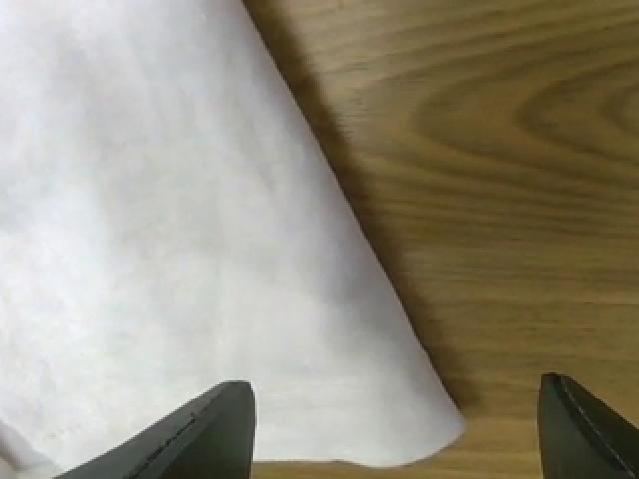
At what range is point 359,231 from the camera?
6.81 inches

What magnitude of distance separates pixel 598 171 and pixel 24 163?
0.126m

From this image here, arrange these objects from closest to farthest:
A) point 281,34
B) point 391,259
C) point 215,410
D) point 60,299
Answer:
point 215,410 < point 281,34 < point 391,259 < point 60,299

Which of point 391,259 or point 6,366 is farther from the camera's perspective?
point 6,366

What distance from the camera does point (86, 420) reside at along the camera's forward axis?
0.770 feet

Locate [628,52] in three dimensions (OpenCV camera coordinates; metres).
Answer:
(0.054, -0.033, 0.135)

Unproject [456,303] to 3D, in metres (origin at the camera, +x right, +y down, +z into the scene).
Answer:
(0.031, 0.015, 0.177)

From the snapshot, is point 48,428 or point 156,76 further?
point 48,428

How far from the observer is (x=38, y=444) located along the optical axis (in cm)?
24.5

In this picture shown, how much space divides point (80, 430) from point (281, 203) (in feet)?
0.364

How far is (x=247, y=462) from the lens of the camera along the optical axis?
0.472 ft

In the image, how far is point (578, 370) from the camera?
0.581 ft

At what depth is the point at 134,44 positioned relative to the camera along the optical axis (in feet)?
0.526

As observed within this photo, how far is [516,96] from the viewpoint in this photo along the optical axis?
0.146 meters

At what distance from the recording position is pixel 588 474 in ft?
0.332

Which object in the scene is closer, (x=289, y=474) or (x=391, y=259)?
(x=391, y=259)

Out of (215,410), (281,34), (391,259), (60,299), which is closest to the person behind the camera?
(215,410)

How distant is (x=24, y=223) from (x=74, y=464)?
85mm

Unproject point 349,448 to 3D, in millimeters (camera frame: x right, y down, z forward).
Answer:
(8, 53, 198)

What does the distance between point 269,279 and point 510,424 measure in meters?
0.071

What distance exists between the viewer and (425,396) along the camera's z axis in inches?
7.32

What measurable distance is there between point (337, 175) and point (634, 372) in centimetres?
8.1
